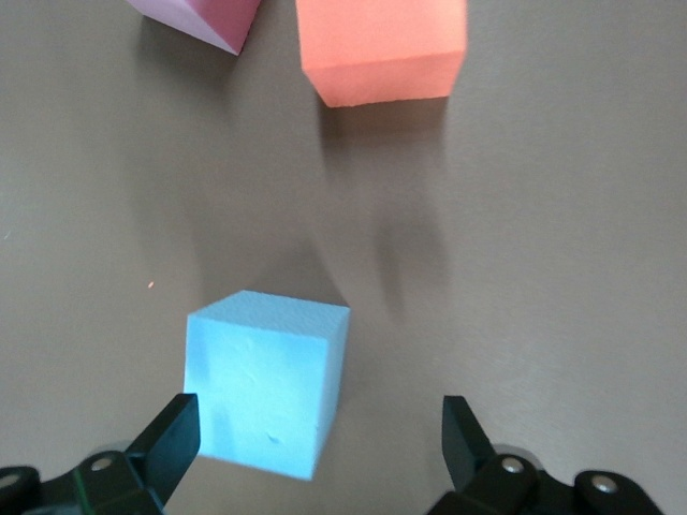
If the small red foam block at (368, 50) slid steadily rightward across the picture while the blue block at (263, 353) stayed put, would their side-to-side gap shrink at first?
No.
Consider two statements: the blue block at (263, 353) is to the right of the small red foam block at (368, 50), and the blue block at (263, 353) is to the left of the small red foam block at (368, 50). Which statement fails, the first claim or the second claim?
The first claim.
